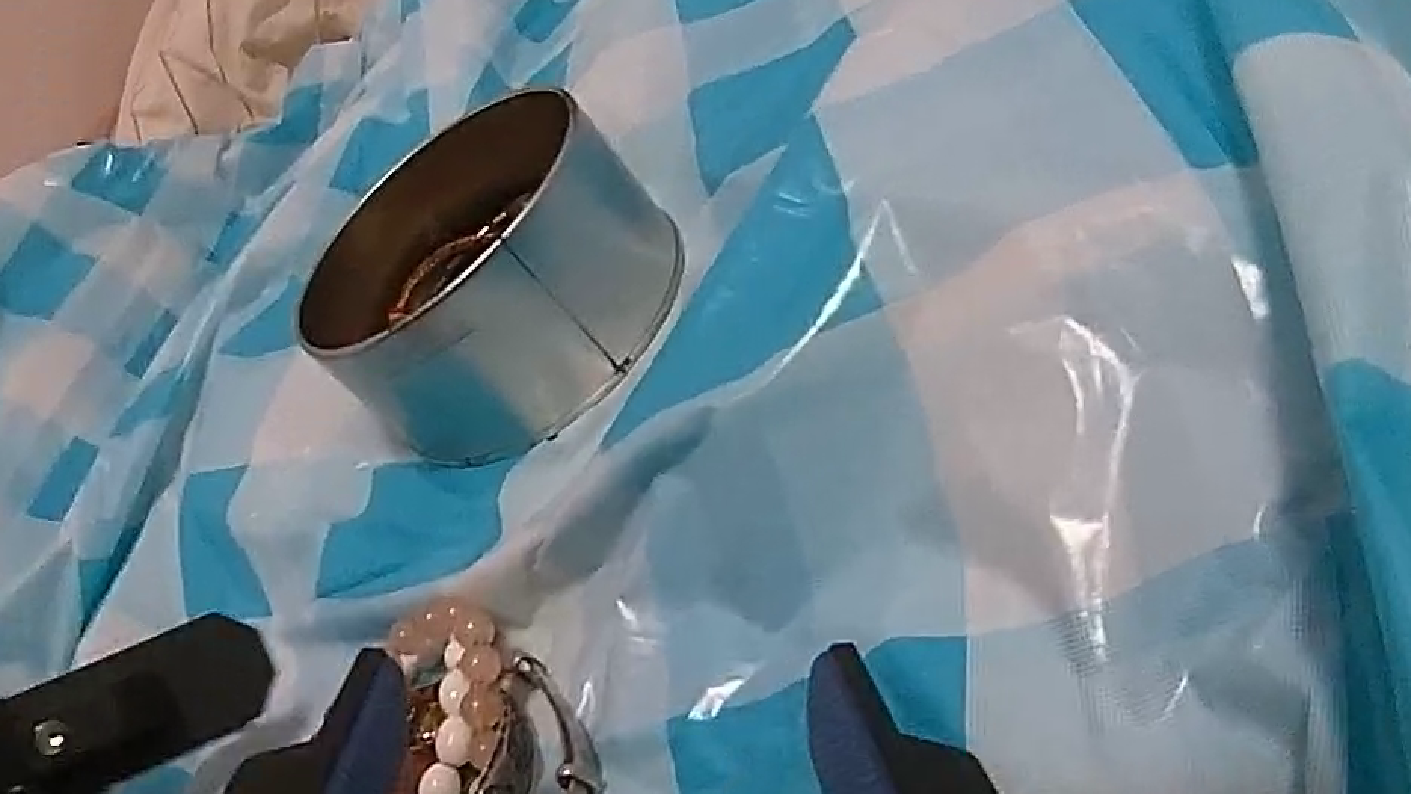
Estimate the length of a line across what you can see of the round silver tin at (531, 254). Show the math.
Actual span ≈ 8.8 cm
Endpoints: (360, 399), (629, 172)
Span in the image = √((629 - 360)² + (399 - 172)²) = 352 px
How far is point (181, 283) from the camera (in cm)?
53.7
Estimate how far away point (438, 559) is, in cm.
21.4
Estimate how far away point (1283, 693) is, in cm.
8.3
